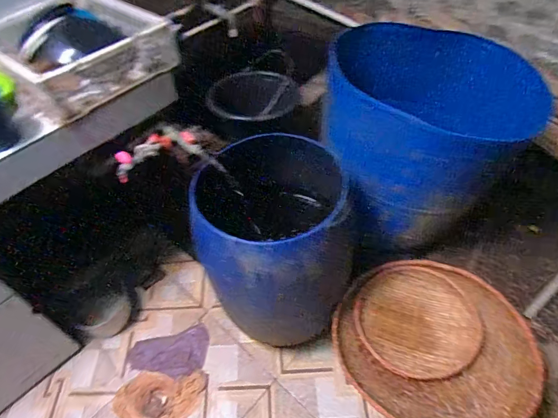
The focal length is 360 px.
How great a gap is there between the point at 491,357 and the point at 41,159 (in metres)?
1.412

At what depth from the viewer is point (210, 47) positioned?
1.753 m

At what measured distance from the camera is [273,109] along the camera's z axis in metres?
1.295

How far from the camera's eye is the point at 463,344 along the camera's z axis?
1153 mm

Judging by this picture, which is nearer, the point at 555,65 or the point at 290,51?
the point at 555,65

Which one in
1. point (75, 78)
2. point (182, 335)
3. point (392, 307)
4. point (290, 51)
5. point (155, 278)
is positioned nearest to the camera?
point (75, 78)

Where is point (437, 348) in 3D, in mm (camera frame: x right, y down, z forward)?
(497, 439, 1177)

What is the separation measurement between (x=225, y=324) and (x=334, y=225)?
642mm

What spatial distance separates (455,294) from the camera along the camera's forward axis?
1.227 meters

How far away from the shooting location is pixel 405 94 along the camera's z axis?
132.3cm

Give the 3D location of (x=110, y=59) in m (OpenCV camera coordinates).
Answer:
(-0.473, -0.419, 0.994)

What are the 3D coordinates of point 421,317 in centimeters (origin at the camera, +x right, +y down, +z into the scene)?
(47.0, 36.1, 123.3)

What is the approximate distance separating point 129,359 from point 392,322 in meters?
1.013

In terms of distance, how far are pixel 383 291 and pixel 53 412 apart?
128.1cm

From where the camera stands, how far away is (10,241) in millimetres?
1096

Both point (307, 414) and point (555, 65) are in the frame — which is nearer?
point (307, 414)

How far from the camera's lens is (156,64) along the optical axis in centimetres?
114.4

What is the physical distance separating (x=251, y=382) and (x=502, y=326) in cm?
86.3

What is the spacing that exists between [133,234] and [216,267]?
1.728 ft

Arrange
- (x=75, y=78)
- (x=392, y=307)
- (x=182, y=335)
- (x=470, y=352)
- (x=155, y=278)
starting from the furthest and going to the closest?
(x=155, y=278)
(x=182, y=335)
(x=392, y=307)
(x=470, y=352)
(x=75, y=78)

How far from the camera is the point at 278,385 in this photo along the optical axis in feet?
4.472

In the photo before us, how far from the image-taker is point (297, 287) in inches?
55.76
